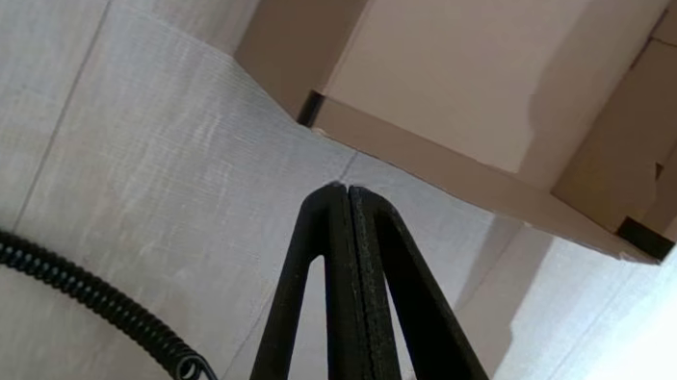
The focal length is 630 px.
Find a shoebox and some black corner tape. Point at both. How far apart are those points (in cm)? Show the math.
Shoebox: at (529, 34), depth ~ 45.4 cm
Black corner tape: at (636, 233), depth ~ 47.0 cm
Offset across the image ~ 16.9 cm
Depth offset = 47.0 - 45.4 = 1.6 cm
Straight-line distance = sqrt(offset across the image**2 + depth offset**2) = sqrt(16.9**2 + 1.6**2) = 17.0 cm
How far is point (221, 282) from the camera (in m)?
0.478
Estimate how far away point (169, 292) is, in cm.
46.7
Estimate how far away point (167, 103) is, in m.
0.394
